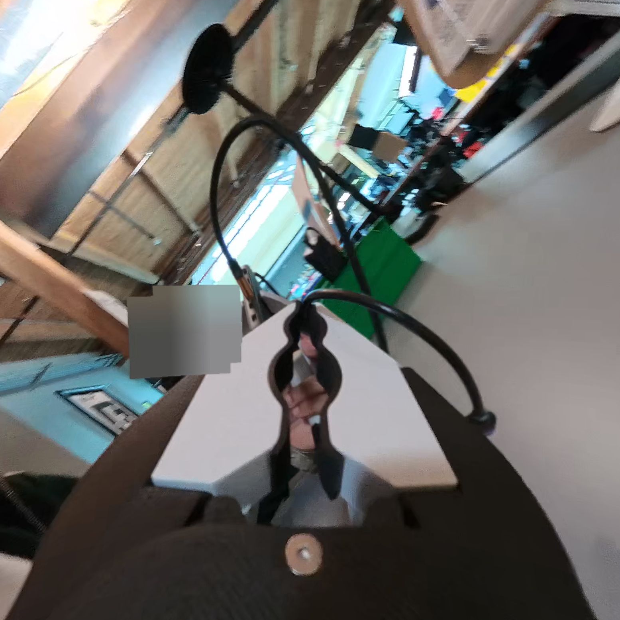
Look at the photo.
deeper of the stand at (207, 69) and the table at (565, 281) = The stand
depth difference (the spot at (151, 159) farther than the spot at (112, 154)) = 2.1 metres
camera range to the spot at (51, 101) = 2.2 metres
